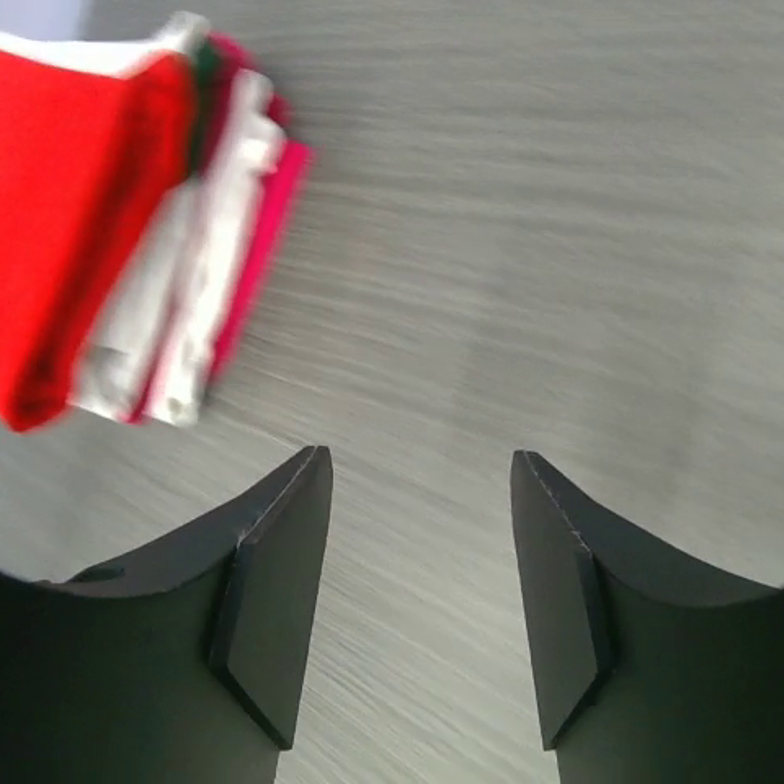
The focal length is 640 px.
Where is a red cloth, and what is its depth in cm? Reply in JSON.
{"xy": [40, 167], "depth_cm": 34.0}
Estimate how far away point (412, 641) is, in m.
0.312
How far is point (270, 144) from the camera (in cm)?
38.2
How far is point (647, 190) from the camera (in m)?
0.275
